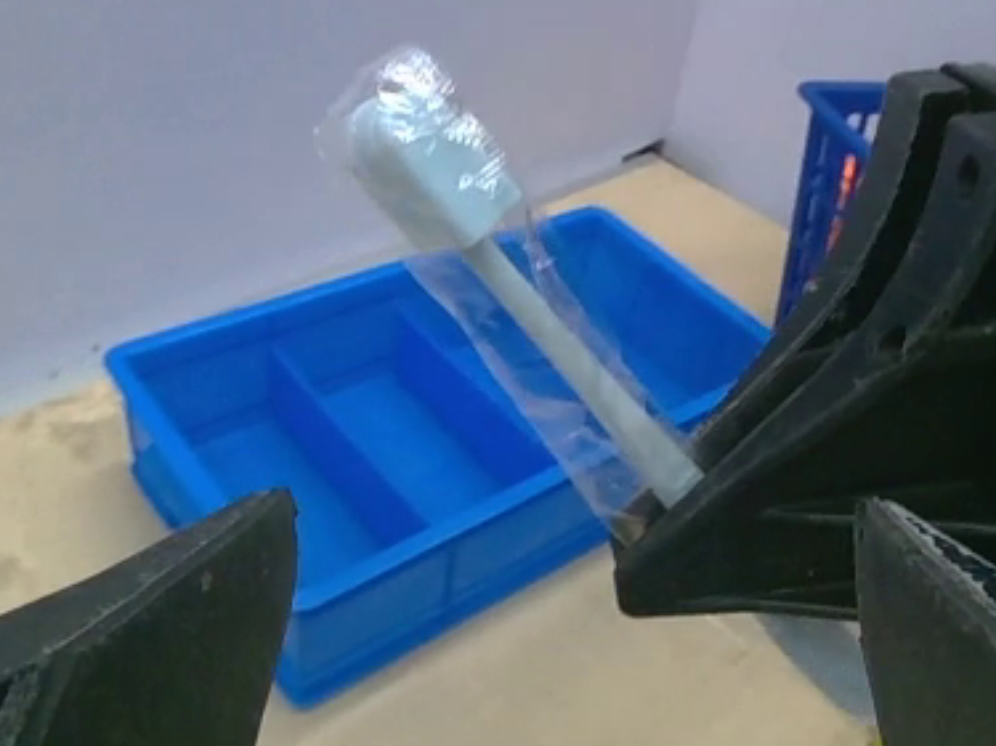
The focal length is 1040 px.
What's the left-right separation from the fingertips to the toothbrush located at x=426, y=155? [mm] -> Left 24 millimetres
How much further along its pointing direction must the tool tip go to reach the level of the toothbrush? [mm] -> ~57 millimetres
